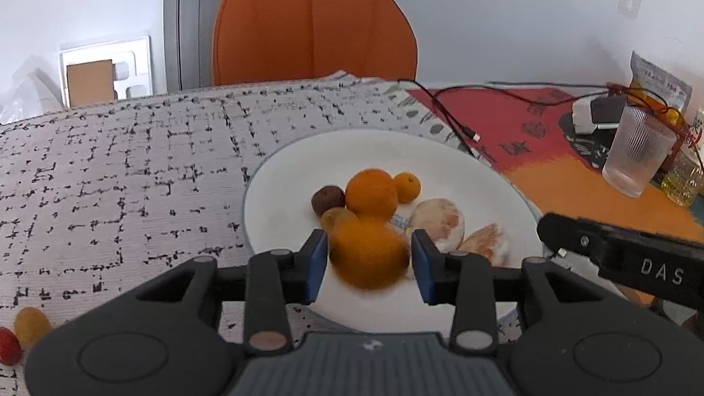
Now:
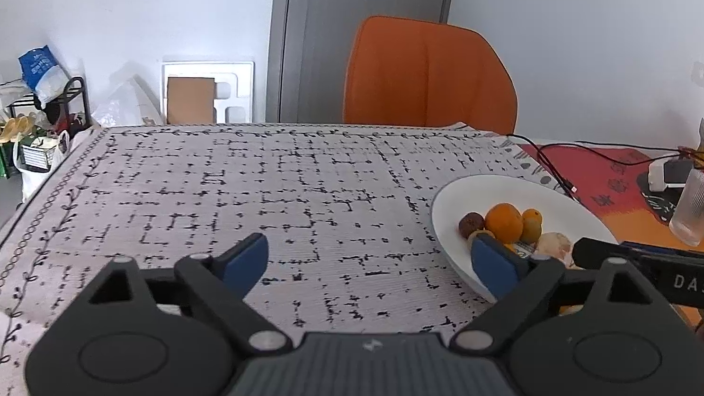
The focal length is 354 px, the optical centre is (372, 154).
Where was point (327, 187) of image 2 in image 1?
[153, 167]
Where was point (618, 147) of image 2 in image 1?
[536, 86]
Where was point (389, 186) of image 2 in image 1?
[225, 156]
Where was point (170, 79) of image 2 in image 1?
[69, 68]
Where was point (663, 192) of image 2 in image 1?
[592, 134]
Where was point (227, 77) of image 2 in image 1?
[125, 56]
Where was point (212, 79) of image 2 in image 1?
[110, 61]
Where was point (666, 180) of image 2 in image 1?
[595, 120]
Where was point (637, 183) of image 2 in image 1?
[559, 125]
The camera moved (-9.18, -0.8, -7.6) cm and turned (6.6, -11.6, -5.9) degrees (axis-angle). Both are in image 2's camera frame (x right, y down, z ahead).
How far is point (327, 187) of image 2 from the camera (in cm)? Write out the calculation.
Same point in image 1: (153, 167)
Lens distortion: too large to triangulate
Depth by eye ~ 38.0 cm
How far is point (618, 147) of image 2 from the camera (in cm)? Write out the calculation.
Same point in image 1: (536, 86)
Lens distortion: too large to triangulate
Depth by eye ~ 69.9 cm
